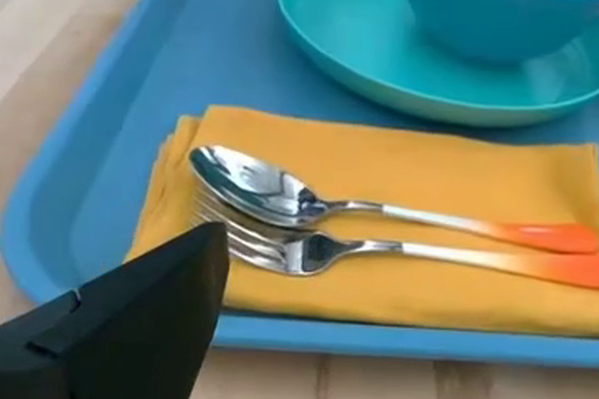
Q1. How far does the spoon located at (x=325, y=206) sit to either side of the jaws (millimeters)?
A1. left 29 millimeters

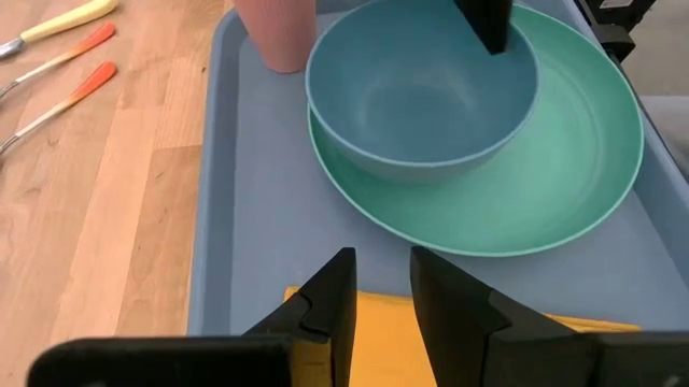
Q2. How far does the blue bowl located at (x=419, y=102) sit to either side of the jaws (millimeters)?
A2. right 49 millimeters

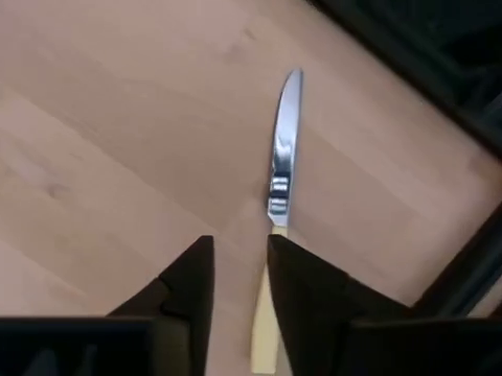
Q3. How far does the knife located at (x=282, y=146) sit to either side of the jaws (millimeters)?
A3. right 43 millimeters

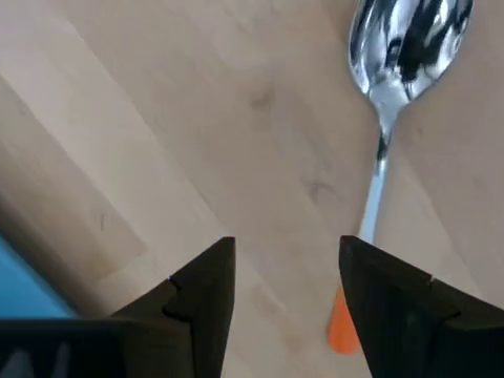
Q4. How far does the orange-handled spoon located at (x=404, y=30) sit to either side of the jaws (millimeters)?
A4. right 44 millimeters

